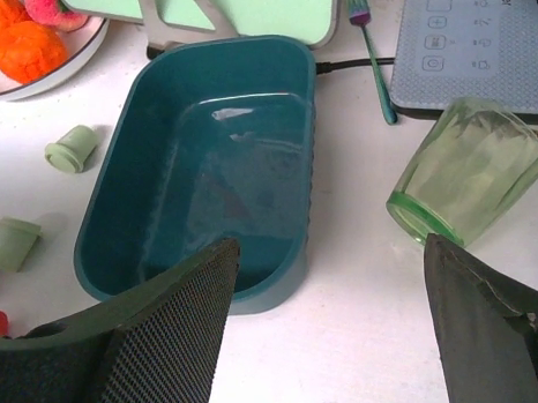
[INFO] jaw tip to the paper cup at pixel column 16, row 234 distance: 33.4 centimeters
